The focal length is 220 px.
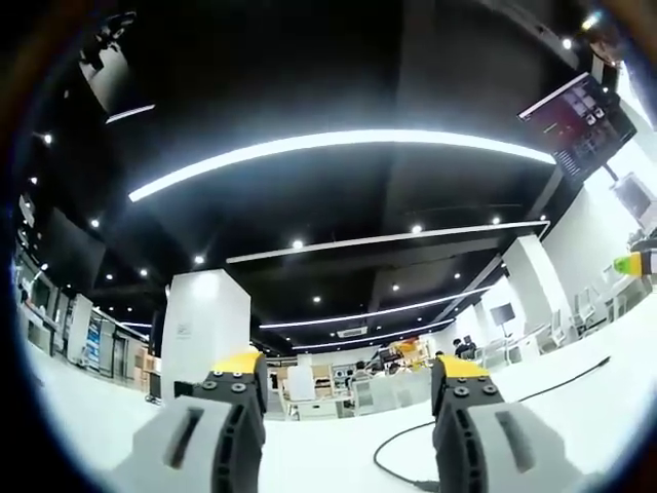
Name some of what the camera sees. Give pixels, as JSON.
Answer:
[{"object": "white table", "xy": [308, 457]}]

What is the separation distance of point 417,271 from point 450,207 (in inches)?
69.18

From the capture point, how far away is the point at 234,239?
3038 millimetres

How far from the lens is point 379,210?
2.973 metres

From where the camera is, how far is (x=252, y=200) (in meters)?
2.537

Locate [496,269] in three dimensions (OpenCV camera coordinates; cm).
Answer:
(423.8, 48.1, 501.2)

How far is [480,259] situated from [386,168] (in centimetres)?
361.4

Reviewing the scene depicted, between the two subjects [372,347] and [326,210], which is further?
[372,347]

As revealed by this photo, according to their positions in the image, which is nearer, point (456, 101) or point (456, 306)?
point (456, 101)

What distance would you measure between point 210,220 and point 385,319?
14.990ft

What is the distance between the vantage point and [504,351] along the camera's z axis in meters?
1.968

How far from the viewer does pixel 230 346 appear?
245.9cm

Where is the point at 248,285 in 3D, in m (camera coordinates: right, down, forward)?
(-1.899, 0.639, 3.931)

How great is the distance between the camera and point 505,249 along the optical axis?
413.6 cm

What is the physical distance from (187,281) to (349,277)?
2902 mm

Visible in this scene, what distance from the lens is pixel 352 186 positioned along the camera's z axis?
8.514 ft

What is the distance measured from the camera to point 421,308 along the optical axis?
5.276m

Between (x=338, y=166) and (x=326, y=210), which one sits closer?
(x=338, y=166)
